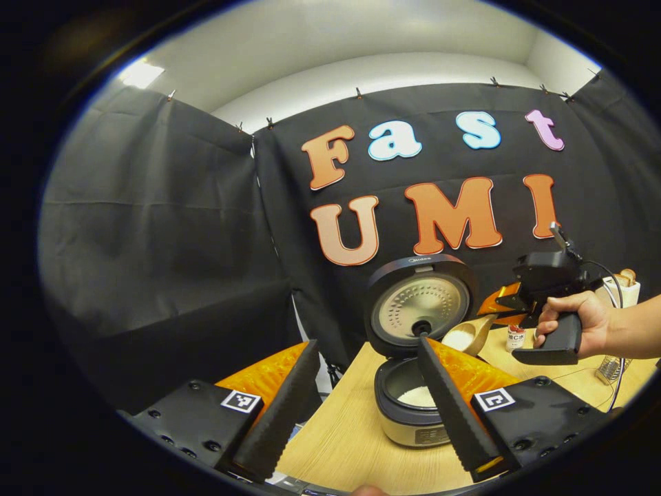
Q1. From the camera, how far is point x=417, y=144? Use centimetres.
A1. Somewhere near 78.2 cm.

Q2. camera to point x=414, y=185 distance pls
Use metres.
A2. 0.809 m, roughly.

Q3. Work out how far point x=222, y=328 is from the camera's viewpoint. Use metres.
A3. Maybe 0.710 m.

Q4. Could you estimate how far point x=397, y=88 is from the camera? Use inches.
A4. About 30.9 in.

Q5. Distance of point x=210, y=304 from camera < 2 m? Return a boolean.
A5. true

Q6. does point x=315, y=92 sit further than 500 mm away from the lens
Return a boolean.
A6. true

